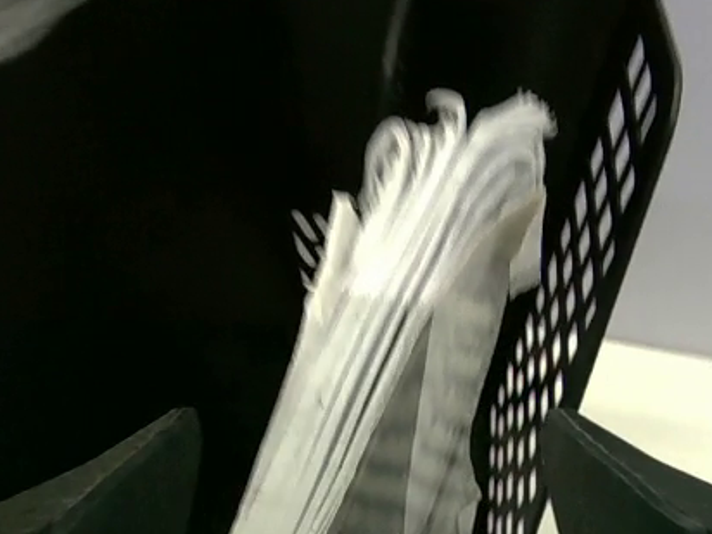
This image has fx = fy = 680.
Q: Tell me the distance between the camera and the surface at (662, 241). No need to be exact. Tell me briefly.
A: Close to 42 centimetres.
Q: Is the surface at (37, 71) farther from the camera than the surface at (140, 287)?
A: No
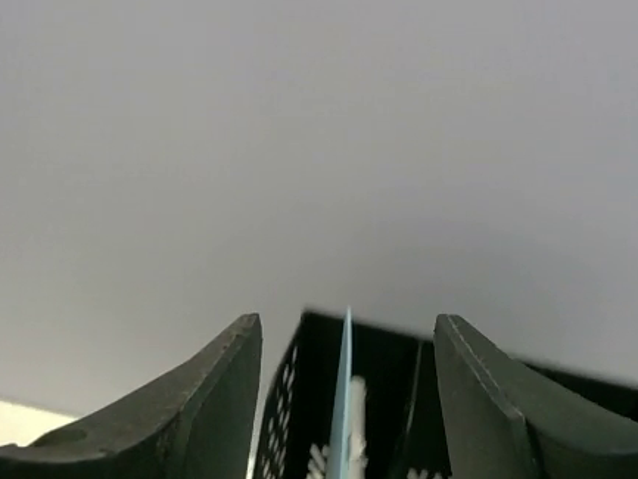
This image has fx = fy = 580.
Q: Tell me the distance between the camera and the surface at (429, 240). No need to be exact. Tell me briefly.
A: Close to 46 centimetres.
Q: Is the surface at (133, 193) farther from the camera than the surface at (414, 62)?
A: Yes
